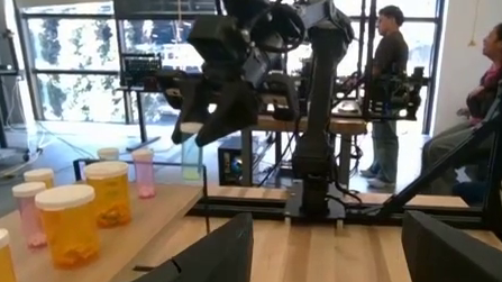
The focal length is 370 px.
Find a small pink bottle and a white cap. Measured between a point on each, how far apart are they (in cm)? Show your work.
Small pink bottle: pixel (26, 190), depth: about 34.4 cm
White cap: pixel (71, 196), depth: about 31.7 cm
Offset in the image plane: about 6.0 cm
Depth offset = 34.4 - 31.7 = 2.7 cm
Distance = sqrt(offset in the image plane^2 + depth offset^2) = sqrt(6.0^2 + 2.7^2) = 6.6 cm
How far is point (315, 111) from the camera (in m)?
0.744
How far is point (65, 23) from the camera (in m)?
4.201
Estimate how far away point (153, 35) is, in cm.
417.0
